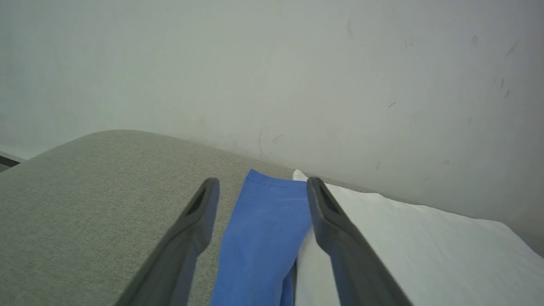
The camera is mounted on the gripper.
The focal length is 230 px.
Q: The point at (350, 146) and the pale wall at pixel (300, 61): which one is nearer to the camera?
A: The pale wall at pixel (300, 61)
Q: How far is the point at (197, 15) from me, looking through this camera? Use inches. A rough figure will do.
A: Roughly 15 inches
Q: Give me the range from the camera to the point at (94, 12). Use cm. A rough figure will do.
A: Roughly 41 centimetres
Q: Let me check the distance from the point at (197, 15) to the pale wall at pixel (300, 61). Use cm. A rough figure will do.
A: Roughly 20 centimetres
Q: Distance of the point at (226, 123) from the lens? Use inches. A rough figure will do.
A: Roughly 19 inches
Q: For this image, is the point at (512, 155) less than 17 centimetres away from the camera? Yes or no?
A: No
